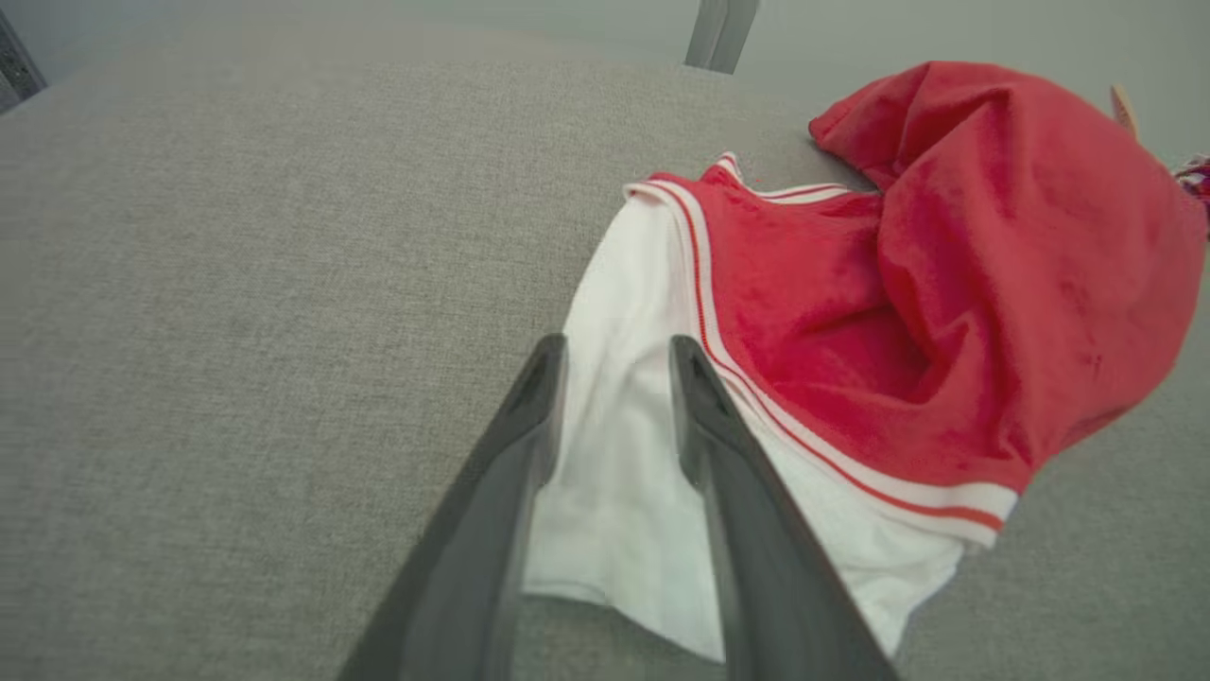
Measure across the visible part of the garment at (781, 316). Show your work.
Actual size ≈ 13.9 cm
Endpoints: (647, 182), (998, 531)
Size in pixels = √((998 - 647)² + (531 - 182)²) = 495 px
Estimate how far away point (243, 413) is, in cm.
13.3
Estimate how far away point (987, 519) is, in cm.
10.7
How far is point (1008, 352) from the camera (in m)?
0.125
